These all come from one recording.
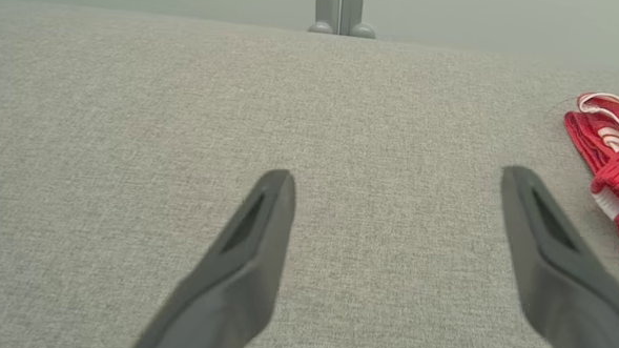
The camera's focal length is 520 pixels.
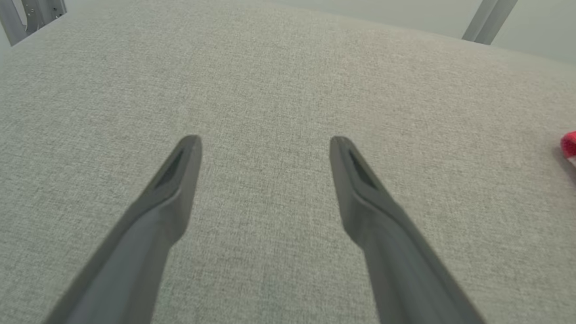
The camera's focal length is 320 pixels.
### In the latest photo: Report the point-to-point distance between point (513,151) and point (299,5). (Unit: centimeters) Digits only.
56.9

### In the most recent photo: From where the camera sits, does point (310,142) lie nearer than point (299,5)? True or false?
true

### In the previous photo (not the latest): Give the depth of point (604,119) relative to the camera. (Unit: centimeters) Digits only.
35.1

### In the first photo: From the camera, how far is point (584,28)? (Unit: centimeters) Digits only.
68.5

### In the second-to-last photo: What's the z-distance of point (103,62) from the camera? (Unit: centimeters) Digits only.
44.1

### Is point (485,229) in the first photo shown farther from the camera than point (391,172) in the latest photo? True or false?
true

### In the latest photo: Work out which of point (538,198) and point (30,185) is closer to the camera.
point (30,185)

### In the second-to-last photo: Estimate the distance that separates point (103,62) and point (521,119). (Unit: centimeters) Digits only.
34.1

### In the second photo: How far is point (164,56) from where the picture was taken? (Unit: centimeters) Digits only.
26.2

